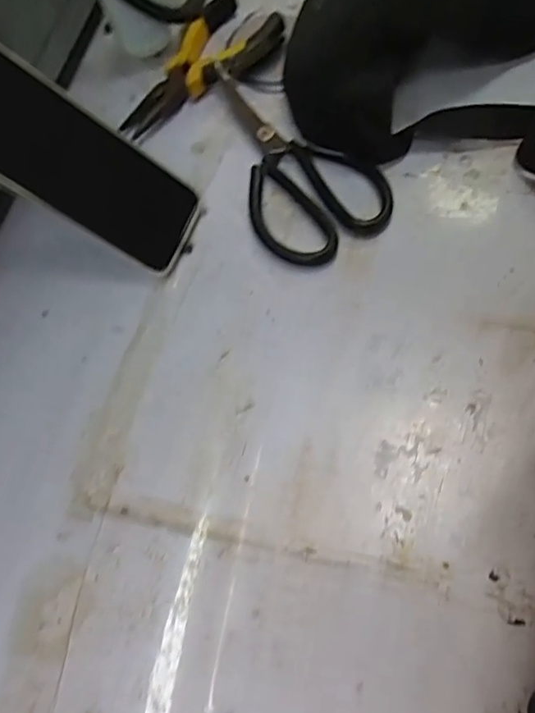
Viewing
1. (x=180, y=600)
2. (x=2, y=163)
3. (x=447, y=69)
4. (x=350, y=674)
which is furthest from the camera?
(x=447, y=69)

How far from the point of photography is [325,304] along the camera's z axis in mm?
382

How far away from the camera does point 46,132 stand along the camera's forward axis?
385 millimetres

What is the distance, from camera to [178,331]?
1.254 feet

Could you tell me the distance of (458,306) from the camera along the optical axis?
36.7cm

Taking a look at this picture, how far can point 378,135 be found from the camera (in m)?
0.413

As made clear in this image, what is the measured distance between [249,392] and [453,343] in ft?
0.474

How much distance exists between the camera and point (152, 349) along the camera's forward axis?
37.8 centimetres

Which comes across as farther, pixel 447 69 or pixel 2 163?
pixel 447 69

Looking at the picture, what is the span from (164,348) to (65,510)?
125 mm

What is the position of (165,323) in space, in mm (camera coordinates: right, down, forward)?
(-69, -19, 385)

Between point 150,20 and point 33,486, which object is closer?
point 33,486

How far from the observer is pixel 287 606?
0.290 metres

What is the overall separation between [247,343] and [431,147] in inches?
8.45

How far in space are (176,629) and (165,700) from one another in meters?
0.038

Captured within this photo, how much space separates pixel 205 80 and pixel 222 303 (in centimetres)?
19.7

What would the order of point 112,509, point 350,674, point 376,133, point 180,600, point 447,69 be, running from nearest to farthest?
point 350,674
point 180,600
point 112,509
point 376,133
point 447,69

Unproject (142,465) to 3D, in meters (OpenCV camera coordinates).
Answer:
(-0.079, 0.072, 0.342)

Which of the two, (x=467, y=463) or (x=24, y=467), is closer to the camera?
(x=467, y=463)

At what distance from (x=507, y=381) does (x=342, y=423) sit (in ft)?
0.379

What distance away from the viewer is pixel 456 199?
16.07 inches

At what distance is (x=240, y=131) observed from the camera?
0.454m

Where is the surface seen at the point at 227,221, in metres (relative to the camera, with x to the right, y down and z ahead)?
(-0.026, -0.095, 0.414)
